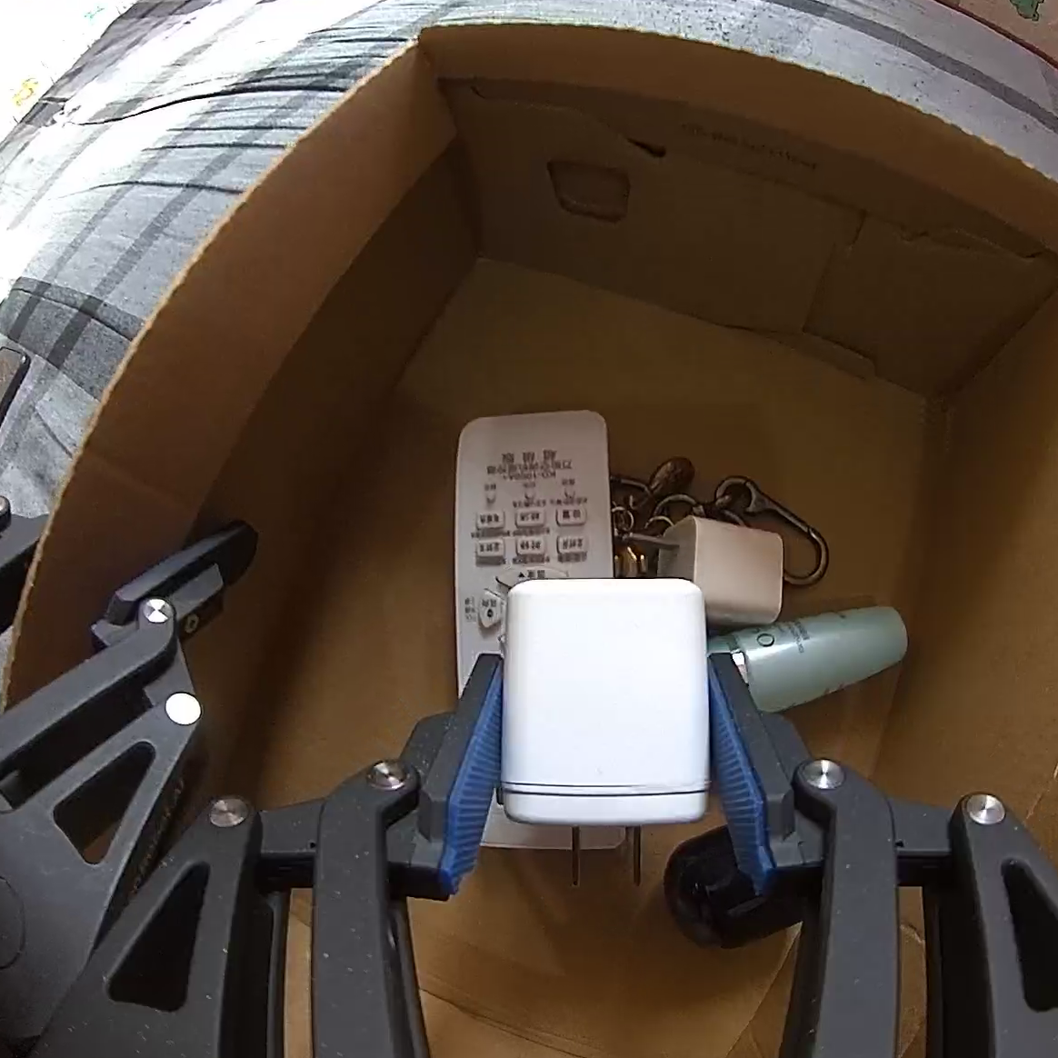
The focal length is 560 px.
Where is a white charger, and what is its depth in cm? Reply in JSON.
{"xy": [604, 683], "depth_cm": 10.4}
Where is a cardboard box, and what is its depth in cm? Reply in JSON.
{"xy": [791, 281], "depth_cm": 17.4}
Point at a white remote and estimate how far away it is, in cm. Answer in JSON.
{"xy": [533, 498], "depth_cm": 16.4}
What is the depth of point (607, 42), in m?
0.11
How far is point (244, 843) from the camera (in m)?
0.06
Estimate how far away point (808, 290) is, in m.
0.17
